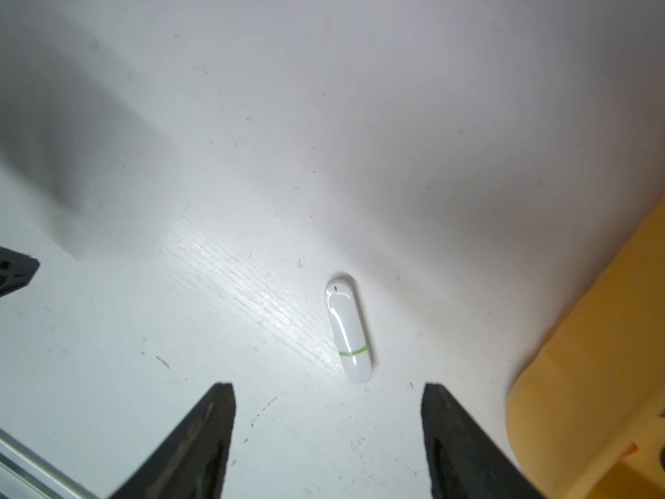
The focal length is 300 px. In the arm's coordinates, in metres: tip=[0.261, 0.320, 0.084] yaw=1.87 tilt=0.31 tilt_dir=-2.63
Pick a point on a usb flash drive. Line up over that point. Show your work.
Usb flash drive: pixel (348, 329)
Where the gripper would land: (329, 305)
Offset right in the image ≈ 0.011 m
Offset up in the image ≈ -0.013 m
Image right, in the arm's axes = (cos(yaw), sin(yaw)) = (cos(1.87), sin(1.87)) = (-0.295, 0.956)
Image up, in the arm's axes = (-sin(yaw), cos(yaw)) = (-0.956, -0.295)
Move = offset right · image right + offset up · image up = 0.011 · (-0.295, 0.956) + (-0.013) · (-0.956, -0.295) = (0.009, 0.014) m
Goal = tip + move = (0.261, 0.320) + (0.009, 0.014) = (0.270, 0.334) m
Length of the move = √(0.009² + 0.014²) = 0.017 m
Already lined up (within 0.02 m)? 0.017 < 0.02, so yes
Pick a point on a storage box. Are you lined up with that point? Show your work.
Storage box: pixel (633, 311)
Where the gripper would land: (329, 305)
Offset right in the image ≈ 0.125 m
Offset up in the image ≈ 0.016 m
Image right, in the arm's axes = (cos(yaw), sin(yaw)) = (cos(1.87), sin(1.87)) = (-0.295, 0.956)
Image up, in the arm's axes = (-sin(yaw), cos(yaw)) = (-0.956, -0.295)
Move = offset right · image right + offset up · image up = 0.125 · (-0.295, 0.956) + 0.016 · (-0.956, -0.295) = (-0.052, 0.115) m
Goal = tip + move = (0.261, 0.320) + (-0.052, 0.115) = (0.209, 0.435) m
Length of the move = √((-0.052)² + 0.115²) = 0.126 m
Lined up (within 0.02 m)? 0.126 ≥ 0.02, so no
